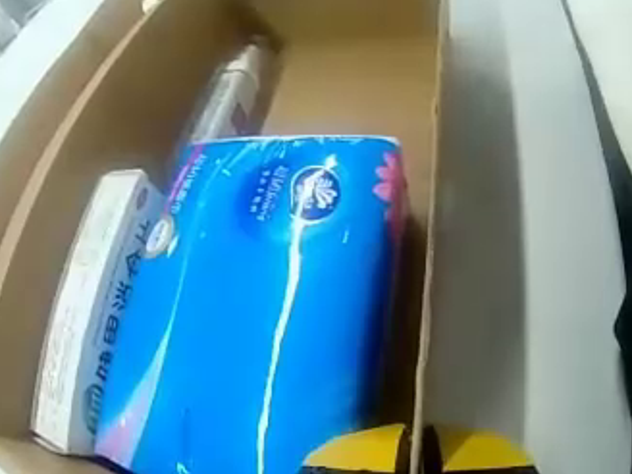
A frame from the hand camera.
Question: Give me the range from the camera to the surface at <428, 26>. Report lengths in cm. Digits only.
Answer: 23.0

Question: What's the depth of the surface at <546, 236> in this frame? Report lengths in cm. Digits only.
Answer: 15.8

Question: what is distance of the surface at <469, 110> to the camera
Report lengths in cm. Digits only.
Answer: 20.3

